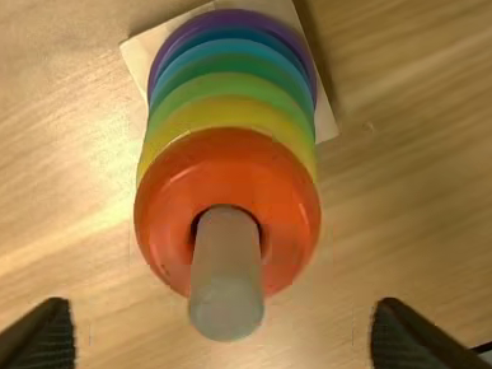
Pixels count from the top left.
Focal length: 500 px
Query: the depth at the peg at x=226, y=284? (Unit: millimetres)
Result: Roughly 87 millimetres
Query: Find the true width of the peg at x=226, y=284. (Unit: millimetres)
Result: Roughly 13 millimetres
